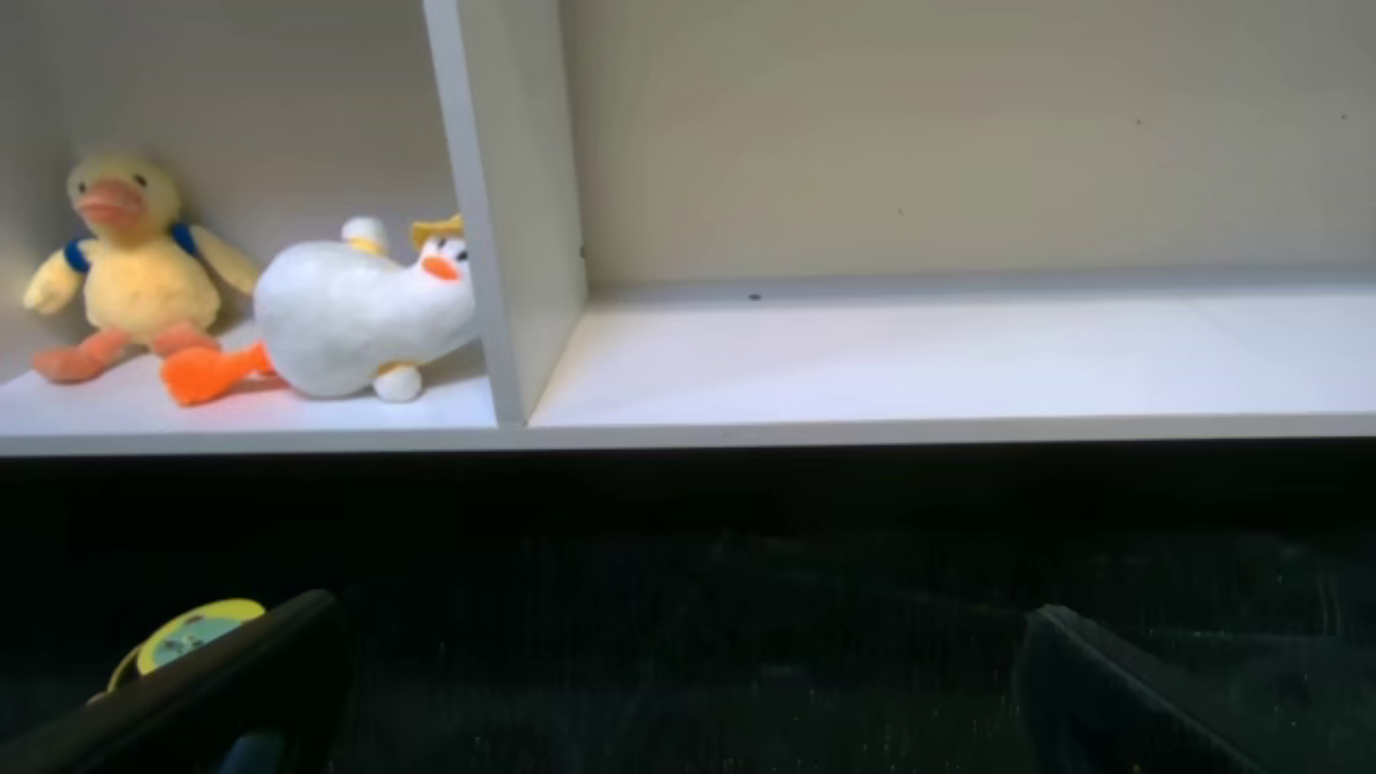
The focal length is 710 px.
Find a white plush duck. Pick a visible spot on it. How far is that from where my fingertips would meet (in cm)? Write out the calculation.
Where the fingertips would meet: pixel (691, 603), depth ≈ 9.8 cm
White plush duck: pixel (353, 312), depth ≈ 32.3 cm
Ahead = object depth - fingertip depth = 32.3 - 9.8 = 22.5 cm
Right of the fingertips ≈ -15.5 cm
Down from the fingertips ≈ -6.7 cm
Total distance = sqrt(ahead^2 + right^2 + down^2) = sqrt(22.5^2 + (-15.5)^2 + (-6.7)^2) = 28.1 cm
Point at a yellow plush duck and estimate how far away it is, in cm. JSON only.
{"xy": [119, 271], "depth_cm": 39.7}
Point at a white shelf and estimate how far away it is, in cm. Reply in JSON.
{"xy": [904, 353], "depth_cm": 37.5}
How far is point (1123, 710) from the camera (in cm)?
7.4
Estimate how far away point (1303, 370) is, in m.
0.344
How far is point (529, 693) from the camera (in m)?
0.288
